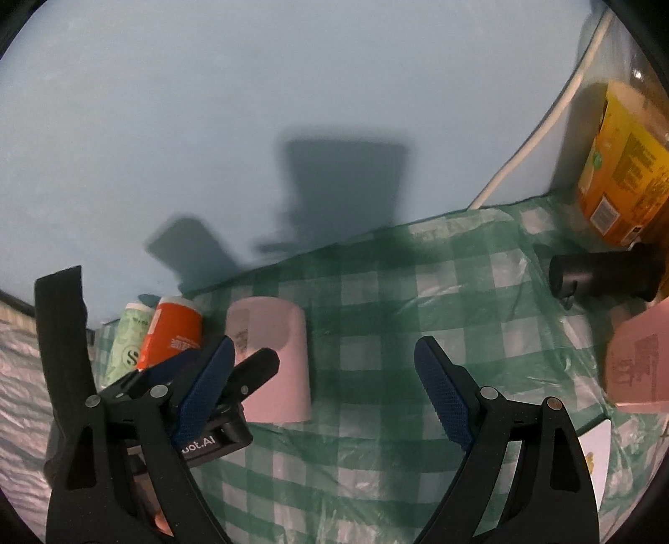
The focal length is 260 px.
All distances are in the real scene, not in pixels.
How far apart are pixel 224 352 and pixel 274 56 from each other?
14.3 centimetres

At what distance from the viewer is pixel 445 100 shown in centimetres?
11.9

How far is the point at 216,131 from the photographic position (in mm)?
131

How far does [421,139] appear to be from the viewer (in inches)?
5.82

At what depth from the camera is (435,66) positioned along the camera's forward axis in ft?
0.323

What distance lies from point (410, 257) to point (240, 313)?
15.3 centimetres

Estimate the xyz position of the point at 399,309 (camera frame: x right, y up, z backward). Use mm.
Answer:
(65, -32, -212)

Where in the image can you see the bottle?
(623,167)

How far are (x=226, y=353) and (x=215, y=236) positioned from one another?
0.515 feet

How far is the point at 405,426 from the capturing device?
0.557 ft

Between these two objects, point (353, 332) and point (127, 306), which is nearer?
point (353, 332)

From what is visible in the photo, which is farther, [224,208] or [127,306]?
[127,306]

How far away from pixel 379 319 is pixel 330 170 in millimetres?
127

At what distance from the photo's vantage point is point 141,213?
0.182m

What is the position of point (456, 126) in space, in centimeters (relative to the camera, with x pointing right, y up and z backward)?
(8.8, 9.7, -13.5)

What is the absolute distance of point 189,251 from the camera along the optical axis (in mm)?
245

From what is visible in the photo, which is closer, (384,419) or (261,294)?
(384,419)

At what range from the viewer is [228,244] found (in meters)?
0.242

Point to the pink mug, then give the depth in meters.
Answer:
(288, 387), 0.167 meters
